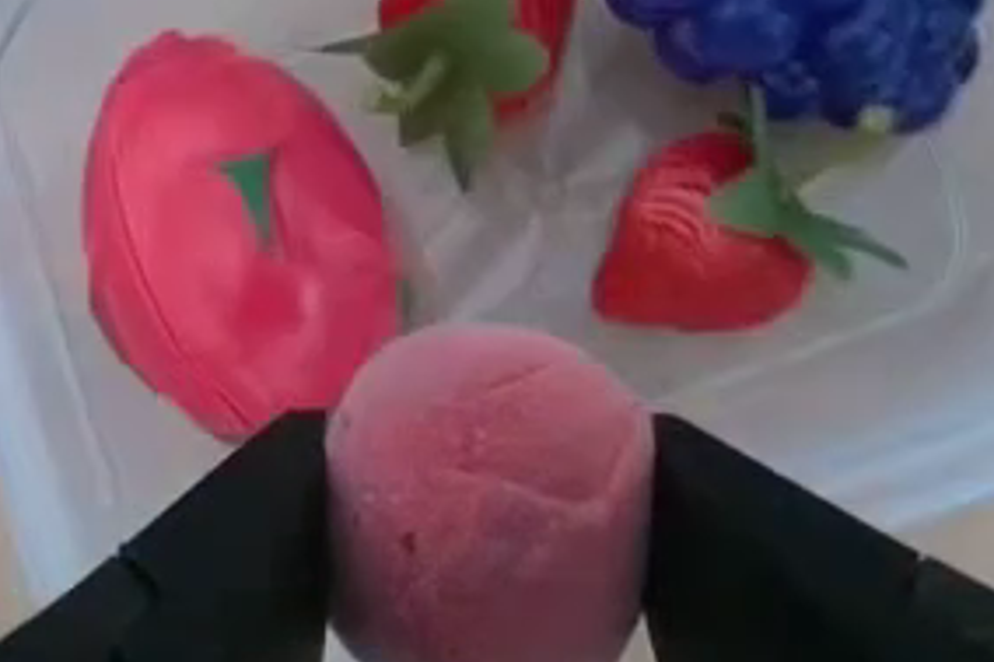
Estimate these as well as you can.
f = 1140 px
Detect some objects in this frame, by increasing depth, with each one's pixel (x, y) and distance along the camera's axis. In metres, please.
1. pinkish red toy fruit: [239, 250], 0.159 m
2. red toy strawberry: [708, 236], 0.166 m

